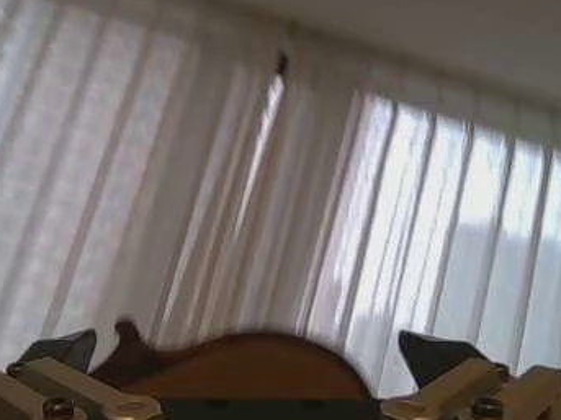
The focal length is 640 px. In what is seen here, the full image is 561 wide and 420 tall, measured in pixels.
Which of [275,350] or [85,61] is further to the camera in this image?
[85,61]

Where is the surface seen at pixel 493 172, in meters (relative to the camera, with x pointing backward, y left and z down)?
(-2.801, -0.896, -0.161)

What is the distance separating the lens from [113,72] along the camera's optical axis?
8.479 feet

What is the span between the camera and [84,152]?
2500mm

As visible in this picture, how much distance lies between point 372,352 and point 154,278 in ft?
2.948

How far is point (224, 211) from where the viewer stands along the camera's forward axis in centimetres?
256.5

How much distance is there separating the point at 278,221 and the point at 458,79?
1.032 m

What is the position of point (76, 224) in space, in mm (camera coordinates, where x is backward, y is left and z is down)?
(-2443, 798, 58)

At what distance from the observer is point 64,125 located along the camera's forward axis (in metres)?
2.507

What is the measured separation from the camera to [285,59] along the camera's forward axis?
2754 millimetres

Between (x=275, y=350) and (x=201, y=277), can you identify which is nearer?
(x=275, y=350)

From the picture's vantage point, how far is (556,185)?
2.835 m

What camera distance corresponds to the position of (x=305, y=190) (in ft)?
8.709

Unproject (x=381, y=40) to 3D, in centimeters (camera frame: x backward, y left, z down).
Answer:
(-251.7, -39.1, -66.2)

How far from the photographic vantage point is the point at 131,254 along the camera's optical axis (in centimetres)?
246.0

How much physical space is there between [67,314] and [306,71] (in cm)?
140.7

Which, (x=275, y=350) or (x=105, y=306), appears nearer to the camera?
(x=275, y=350)

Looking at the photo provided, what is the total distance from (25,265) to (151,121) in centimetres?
75.7

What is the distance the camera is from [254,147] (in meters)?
2.643

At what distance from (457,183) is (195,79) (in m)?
1.183

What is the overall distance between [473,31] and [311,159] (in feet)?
2.598
